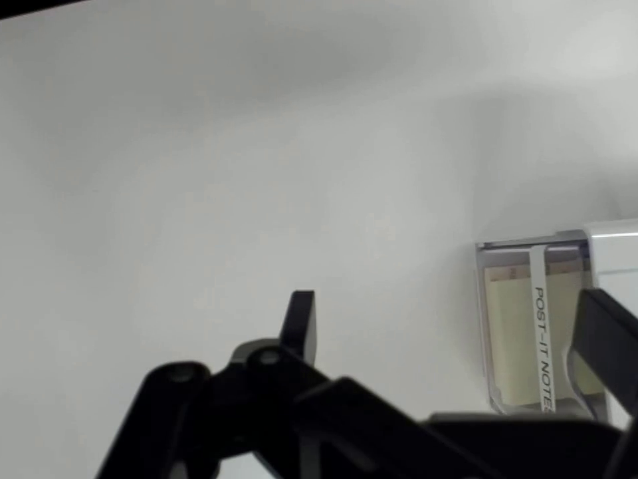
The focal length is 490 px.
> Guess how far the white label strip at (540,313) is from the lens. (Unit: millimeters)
Its depth is about 218 mm.
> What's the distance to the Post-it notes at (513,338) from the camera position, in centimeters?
It's 27.8 cm away.
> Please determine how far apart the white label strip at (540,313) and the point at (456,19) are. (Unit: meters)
~0.222 m
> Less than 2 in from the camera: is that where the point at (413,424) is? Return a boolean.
False
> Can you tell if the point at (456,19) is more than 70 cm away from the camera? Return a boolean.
False
